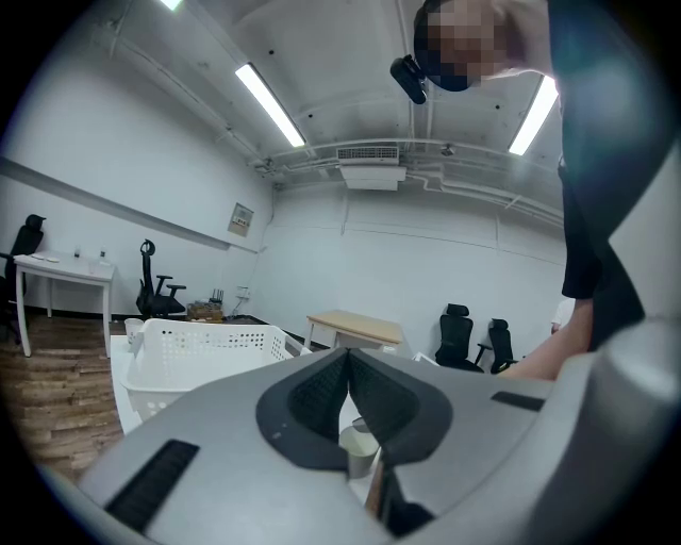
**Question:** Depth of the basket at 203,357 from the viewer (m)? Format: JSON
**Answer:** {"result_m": 0.31}

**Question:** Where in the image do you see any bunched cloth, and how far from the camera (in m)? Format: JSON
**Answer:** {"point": null, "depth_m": null}

